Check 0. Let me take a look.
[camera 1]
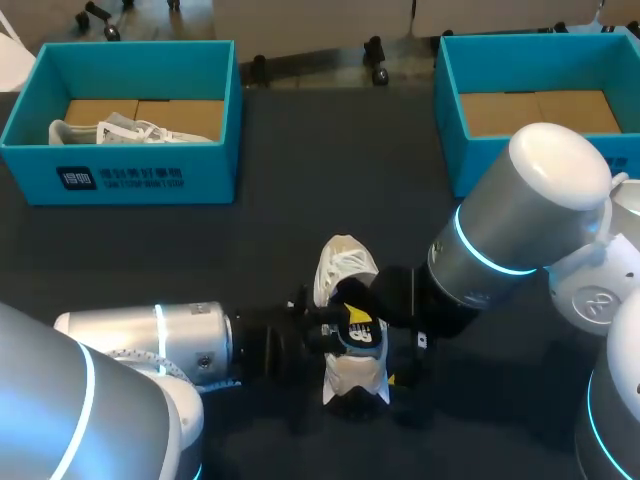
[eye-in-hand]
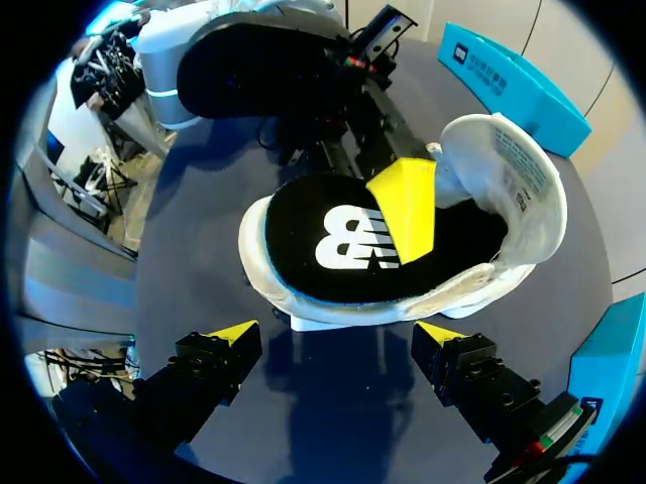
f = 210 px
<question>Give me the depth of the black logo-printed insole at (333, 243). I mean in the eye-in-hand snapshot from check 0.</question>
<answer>81 mm</answer>
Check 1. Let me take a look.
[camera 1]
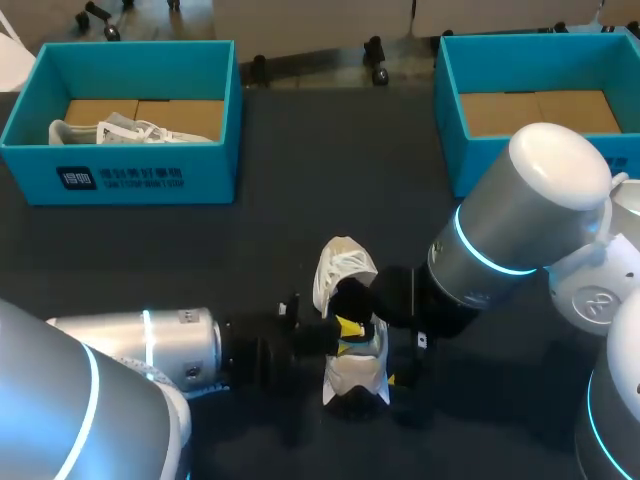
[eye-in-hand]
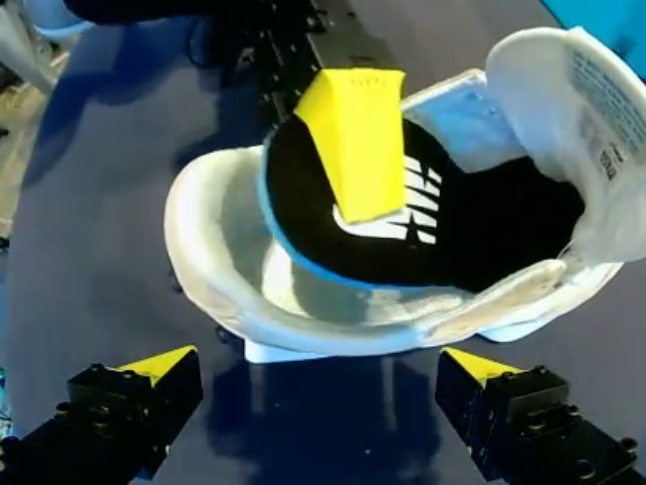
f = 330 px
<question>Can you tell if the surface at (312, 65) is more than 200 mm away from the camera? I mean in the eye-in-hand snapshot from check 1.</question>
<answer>No</answer>
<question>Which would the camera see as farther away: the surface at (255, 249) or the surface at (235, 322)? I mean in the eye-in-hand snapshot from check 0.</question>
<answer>The surface at (235, 322)</answer>
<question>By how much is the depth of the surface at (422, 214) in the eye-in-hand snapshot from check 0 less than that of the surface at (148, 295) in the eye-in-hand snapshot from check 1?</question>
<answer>119 mm</answer>
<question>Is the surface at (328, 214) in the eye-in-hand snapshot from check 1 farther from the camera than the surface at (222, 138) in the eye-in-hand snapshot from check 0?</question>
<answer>No</answer>
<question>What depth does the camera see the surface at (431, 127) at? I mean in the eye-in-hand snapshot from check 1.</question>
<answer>117 mm</answer>
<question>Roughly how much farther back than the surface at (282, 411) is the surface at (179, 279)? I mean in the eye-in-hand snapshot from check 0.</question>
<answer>44 mm</answer>
